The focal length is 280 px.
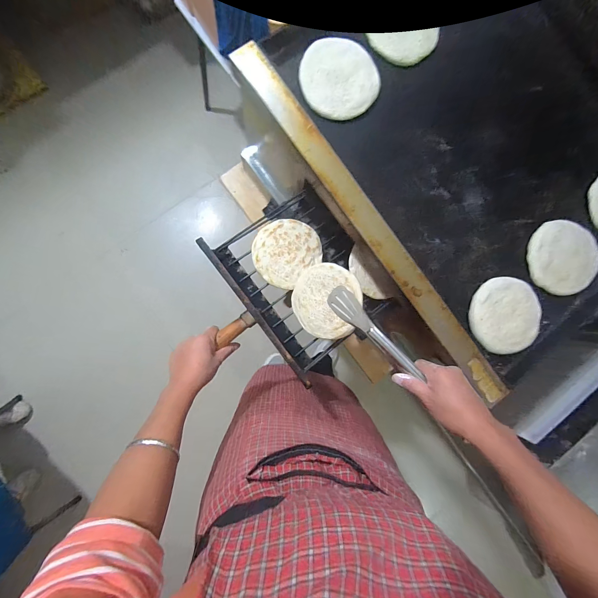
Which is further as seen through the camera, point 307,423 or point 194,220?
point 194,220

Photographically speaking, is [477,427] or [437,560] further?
[477,427]

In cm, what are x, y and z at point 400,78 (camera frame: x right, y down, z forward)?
(17.0, -36.8, 47.5)

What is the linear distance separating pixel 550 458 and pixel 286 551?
599mm

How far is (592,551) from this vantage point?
25.8cm

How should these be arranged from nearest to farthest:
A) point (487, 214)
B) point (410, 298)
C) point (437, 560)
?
point (437, 560) < point (410, 298) < point (487, 214)

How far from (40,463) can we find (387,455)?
1379 millimetres

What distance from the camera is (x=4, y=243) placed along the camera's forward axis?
49.43 inches

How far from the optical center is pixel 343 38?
44.9 centimetres

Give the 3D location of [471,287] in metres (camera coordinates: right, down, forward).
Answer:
(0.295, -0.020, 0.485)

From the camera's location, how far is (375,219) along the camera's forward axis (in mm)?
431

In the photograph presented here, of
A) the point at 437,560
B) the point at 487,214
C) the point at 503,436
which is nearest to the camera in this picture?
the point at 437,560

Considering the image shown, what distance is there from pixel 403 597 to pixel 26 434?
1.504 metres

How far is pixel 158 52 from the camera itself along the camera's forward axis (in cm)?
108.9

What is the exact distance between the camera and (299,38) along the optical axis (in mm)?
444

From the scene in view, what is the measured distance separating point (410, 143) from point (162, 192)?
1.249 metres

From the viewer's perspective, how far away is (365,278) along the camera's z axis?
52.6 cm

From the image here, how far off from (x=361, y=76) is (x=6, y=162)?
144.2cm

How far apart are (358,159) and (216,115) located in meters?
1.054

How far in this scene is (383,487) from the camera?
0.383m

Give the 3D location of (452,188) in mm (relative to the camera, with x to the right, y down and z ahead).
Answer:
(259, -187, 480)

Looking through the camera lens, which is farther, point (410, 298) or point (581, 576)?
point (410, 298)

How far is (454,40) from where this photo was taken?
489 millimetres
